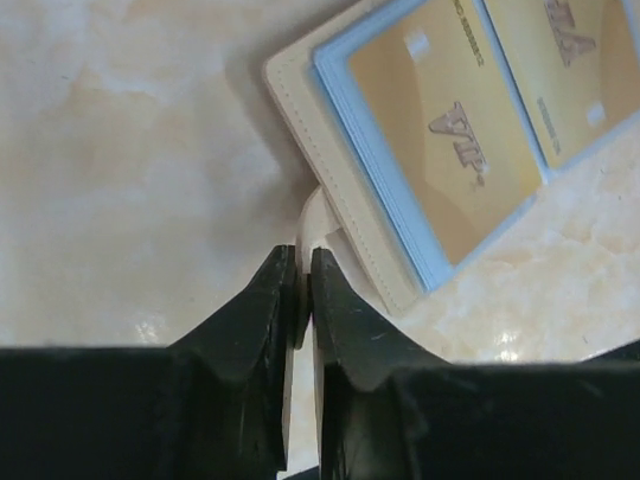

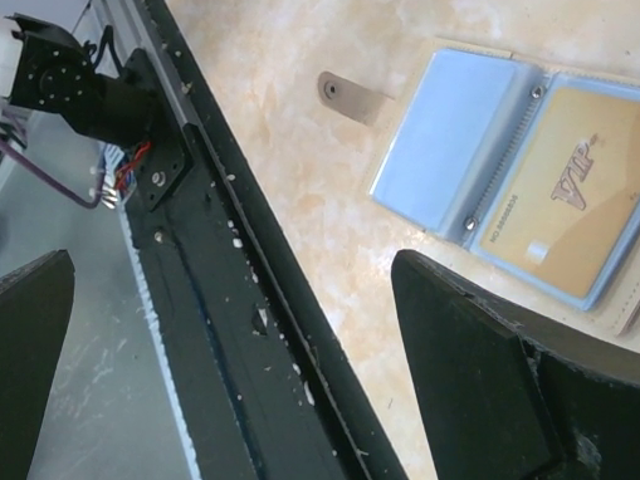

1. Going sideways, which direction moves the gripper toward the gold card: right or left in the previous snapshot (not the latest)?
right
